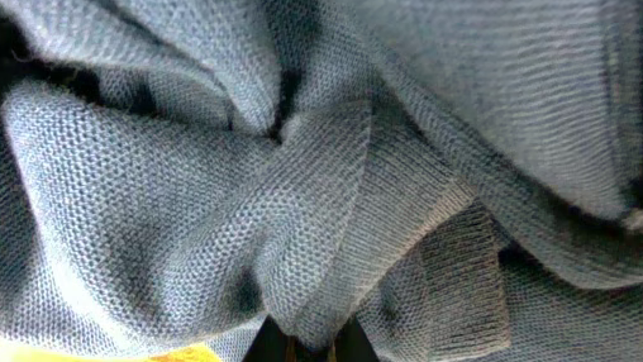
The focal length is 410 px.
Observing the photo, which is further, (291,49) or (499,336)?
(499,336)

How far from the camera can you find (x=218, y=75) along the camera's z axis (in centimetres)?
6.7

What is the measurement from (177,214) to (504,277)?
0.254ft

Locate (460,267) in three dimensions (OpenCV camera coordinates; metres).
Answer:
(0.033, 0.020, 0.098)

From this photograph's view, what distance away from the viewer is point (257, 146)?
0.257ft

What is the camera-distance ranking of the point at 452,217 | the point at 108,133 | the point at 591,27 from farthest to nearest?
the point at 452,217 → the point at 108,133 → the point at 591,27

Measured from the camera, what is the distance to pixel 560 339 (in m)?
0.099

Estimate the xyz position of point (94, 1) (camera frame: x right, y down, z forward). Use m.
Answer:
(-0.031, -0.024, 0.054)

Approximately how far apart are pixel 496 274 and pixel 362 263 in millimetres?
39

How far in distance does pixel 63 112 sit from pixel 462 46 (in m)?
0.063

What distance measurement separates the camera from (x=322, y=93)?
0.075m

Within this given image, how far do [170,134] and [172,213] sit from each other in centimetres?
1.4

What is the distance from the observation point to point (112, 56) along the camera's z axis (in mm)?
62

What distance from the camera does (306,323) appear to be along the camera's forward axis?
7.8 centimetres

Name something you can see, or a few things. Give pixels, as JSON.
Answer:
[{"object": "blue knit fabric", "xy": [418, 93]}]

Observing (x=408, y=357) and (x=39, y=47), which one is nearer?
(x=39, y=47)

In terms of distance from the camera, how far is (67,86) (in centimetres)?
7.1

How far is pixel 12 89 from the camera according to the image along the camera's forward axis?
0.070 metres
